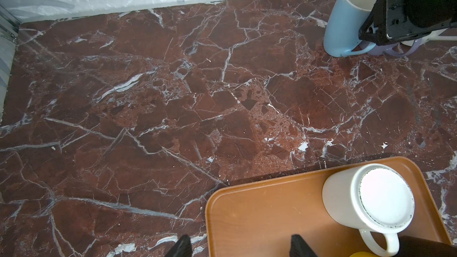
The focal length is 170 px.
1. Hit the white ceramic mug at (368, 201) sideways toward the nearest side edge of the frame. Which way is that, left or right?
Right
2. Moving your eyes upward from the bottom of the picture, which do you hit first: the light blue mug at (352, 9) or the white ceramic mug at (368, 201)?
The white ceramic mug
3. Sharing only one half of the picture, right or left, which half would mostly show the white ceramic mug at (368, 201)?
Right
